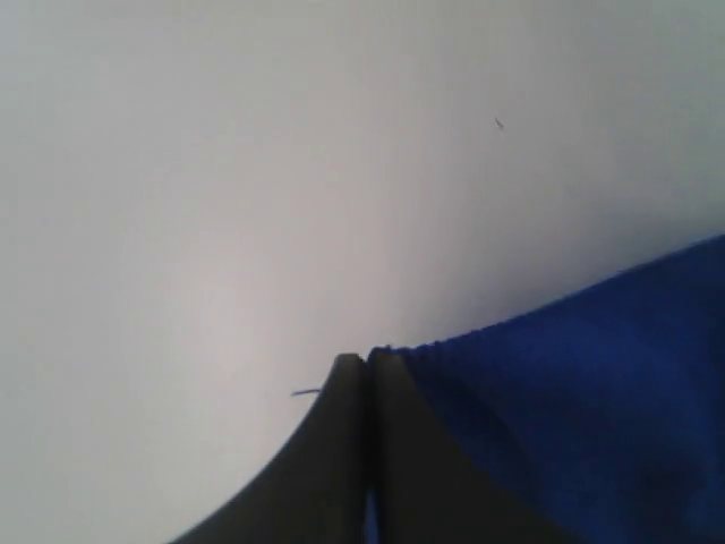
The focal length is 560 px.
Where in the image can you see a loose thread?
(304, 392)

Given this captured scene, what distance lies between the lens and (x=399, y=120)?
26.7cm

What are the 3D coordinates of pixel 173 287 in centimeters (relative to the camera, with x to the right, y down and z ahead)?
(-8.9, 1.9, 26.7)

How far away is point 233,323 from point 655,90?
222 millimetres

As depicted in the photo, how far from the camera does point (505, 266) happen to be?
0.836 feet

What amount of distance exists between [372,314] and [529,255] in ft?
0.25

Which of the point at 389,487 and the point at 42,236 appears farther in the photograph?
the point at 42,236

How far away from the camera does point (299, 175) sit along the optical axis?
0.879 ft

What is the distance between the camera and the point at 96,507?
0.26m

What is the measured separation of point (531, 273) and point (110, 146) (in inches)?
8.33

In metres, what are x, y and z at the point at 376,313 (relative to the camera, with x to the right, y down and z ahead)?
(0.007, 0.031, 0.257)

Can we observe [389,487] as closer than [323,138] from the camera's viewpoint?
Yes

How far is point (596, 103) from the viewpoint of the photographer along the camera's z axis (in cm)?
25.9

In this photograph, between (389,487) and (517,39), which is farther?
(517,39)

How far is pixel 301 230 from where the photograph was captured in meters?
0.27

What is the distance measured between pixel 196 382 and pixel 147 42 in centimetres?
16.9

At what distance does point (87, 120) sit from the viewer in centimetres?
27.9

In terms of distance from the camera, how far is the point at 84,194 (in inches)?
10.86
